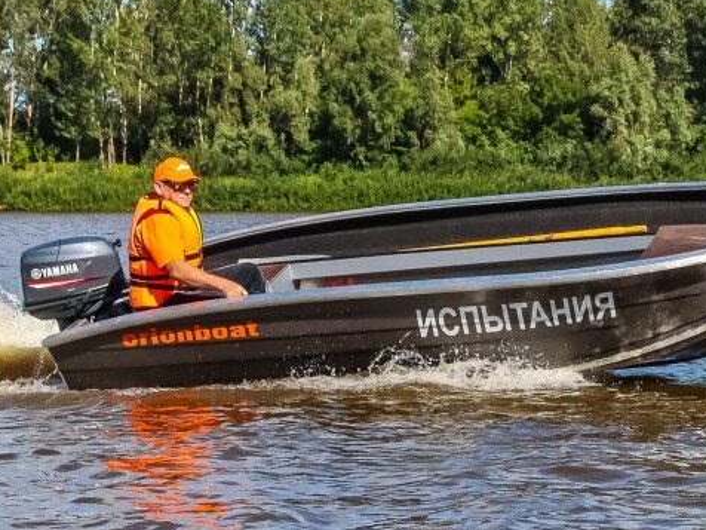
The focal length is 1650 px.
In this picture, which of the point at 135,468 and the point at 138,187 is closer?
the point at 135,468

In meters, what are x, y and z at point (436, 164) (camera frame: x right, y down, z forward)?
(2.93, -3.53, 57.68)

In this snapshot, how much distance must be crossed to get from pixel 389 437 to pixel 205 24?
57.6 metres

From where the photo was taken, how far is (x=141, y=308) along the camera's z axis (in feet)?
35.5

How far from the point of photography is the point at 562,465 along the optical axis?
27.2 ft

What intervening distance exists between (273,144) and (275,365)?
48.4 meters

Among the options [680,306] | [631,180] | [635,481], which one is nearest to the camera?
[635,481]

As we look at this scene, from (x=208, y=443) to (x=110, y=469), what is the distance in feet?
2.87

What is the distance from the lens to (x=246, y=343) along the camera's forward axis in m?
10.7

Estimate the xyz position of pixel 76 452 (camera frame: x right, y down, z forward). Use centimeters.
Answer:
(-148, 100, 900)

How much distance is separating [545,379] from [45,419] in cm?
321

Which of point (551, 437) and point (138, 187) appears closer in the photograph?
point (551, 437)

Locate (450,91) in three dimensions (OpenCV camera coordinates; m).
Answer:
(4.10, -7.33, 69.66)

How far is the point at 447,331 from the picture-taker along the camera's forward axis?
10.6 metres

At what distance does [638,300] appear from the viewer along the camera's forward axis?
34.2 ft

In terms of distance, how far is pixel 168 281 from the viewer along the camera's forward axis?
1069cm

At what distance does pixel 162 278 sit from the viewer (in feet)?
35.1

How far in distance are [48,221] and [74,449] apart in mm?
41064

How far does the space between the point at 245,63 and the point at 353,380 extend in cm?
5630

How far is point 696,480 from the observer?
7850 millimetres

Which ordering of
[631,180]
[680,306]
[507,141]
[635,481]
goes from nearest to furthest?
[635,481] < [680,306] < [631,180] < [507,141]

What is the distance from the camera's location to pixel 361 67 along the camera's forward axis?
6038 centimetres

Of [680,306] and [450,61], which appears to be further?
[450,61]
